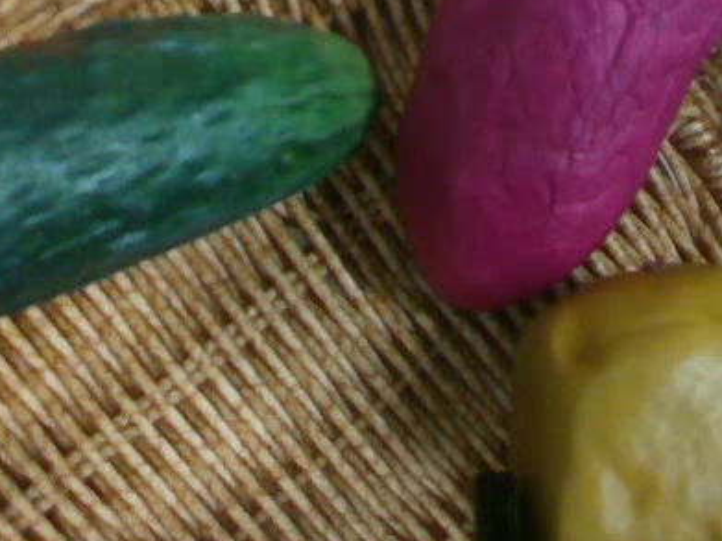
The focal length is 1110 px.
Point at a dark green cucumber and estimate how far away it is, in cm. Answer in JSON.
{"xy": [102, 161], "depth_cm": 16.8}
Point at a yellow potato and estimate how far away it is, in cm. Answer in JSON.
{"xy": [691, 438], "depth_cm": 16.5}
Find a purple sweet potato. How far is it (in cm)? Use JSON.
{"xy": [580, 65], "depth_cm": 17.8}
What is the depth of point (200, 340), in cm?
21.7
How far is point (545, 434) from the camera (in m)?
0.170
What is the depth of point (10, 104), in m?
0.165
